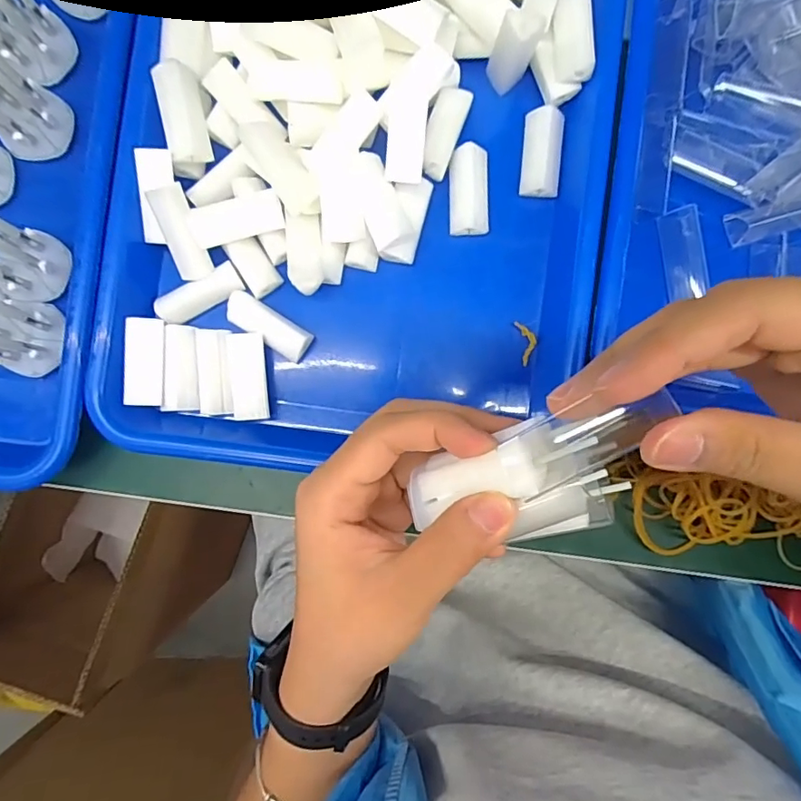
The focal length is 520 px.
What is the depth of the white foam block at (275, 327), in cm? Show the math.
Edge pixels: (227, 301), (306, 352)
Actual span ≈ 5.0 cm
Span in pixels = √((306 - 227)² + (352 - 301)²) = 94 px
Depth = focal length · actual span / span in pixels = 520 · 5.0 / 94 = 27.7 cm
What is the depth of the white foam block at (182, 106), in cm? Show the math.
Edge pixels: (171, 60), (194, 164)
Actual span ≈ 5.5 cm
Span in pixels = √((194 - 171)² + (164 - 60)²) = 107 px
Depth = focal length · actual span / span in pixels = 520 · 5.5 / 107 = 26.7 cm
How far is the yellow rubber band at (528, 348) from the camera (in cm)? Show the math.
Edge pixels: (516, 321), (526, 366)
Actual span ≈ 2.6 cm
Span in pixels = √((526 - 516)² + (366 - 321)²) = 46 px
Depth = focal length · actual span / span in pixels = 520 · 2.6 / 46 = 29.4 cm
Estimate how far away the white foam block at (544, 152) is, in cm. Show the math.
Edge pixels: (546, 105), (538, 198)
Actual span ≈ 5.1 cm
Span in pixels = √((546 - 538)² + (198 - 105)²) = 93 px
Depth = focal length · actual span / span in pixels = 520 · 5.1 / 93 = 28.5 cm
